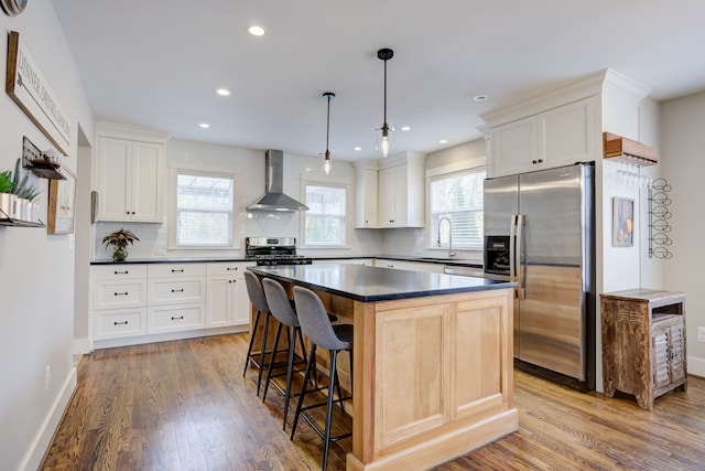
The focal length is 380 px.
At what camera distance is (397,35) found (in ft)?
8.18

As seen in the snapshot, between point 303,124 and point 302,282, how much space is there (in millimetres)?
2522

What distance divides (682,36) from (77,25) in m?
3.94

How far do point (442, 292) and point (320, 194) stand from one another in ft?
14.6

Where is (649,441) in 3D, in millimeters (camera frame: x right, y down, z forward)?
(1800, 1249, 2303)

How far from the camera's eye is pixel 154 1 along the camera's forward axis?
2.17 m

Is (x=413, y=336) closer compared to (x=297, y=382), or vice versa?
(x=413, y=336)

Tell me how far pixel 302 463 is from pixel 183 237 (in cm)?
389

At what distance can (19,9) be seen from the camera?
5.14 ft

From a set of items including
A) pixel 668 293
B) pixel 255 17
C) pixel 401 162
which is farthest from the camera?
pixel 401 162

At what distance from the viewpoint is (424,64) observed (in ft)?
9.48

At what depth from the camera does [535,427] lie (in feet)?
8.14

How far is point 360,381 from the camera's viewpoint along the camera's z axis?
1.87 m

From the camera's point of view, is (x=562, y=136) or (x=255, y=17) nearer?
(x=255, y=17)

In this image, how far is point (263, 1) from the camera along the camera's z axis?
216cm

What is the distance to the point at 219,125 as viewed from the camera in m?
4.47

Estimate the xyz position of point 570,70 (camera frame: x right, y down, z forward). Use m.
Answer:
(1.70, -1.29, 2.97)

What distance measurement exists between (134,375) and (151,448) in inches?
55.6

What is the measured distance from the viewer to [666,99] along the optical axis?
3.63 m

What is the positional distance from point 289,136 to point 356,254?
98.1 inches

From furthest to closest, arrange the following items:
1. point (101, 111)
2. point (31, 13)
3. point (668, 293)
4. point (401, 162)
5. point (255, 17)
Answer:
point (401, 162), point (101, 111), point (668, 293), point (255, 17), point (31, 13)

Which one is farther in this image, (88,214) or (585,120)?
(88,214)

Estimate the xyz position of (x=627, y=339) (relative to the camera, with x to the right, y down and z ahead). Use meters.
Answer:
(2.09, 0.79, 2.89)
